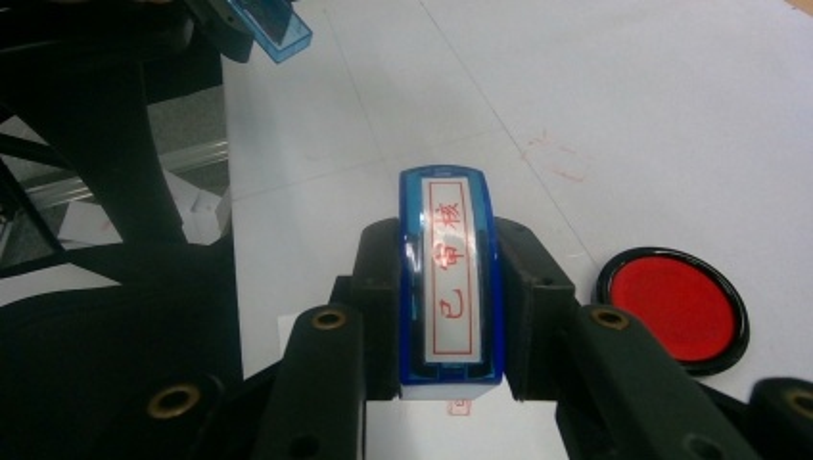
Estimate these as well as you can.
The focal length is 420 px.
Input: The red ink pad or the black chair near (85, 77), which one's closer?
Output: The red ink pad is nearer.
